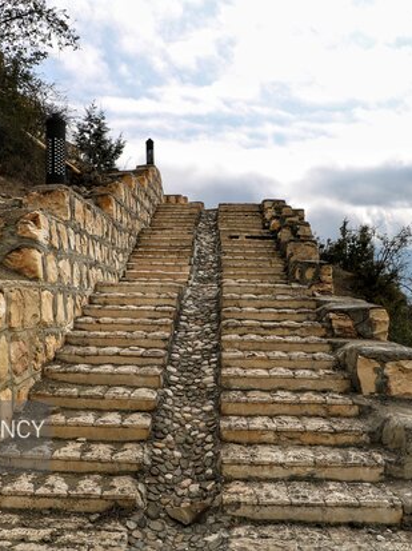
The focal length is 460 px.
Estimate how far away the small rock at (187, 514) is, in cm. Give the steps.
Edge pixels: (166, 513), (209, 506)
Real size ≈ 25.7 cm
Size in pixels = √((209 − 166)² + (513 − 506)²) = 44 px
Distance from the camera = focal length × real size / size in pixels = 460 × 25.7 / 44 = 268.7 cm
